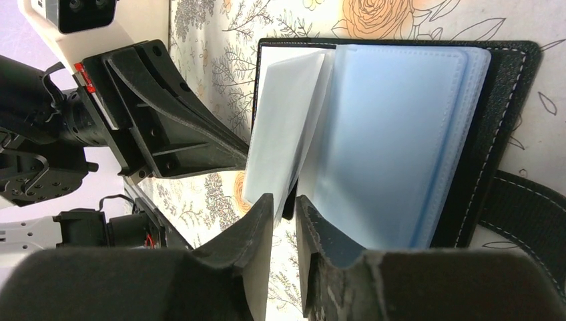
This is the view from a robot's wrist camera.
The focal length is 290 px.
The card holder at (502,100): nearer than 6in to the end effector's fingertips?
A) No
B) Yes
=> B
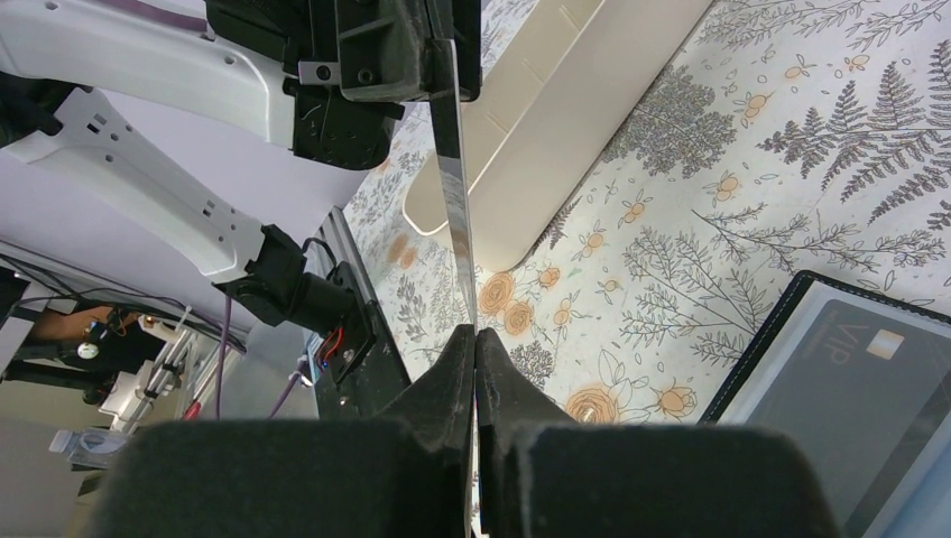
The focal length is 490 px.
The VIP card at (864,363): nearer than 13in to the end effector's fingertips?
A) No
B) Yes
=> B
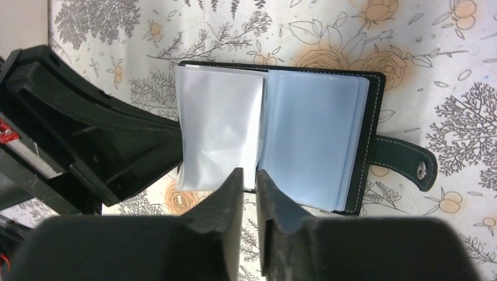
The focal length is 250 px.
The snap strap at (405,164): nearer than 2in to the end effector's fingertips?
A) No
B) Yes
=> A
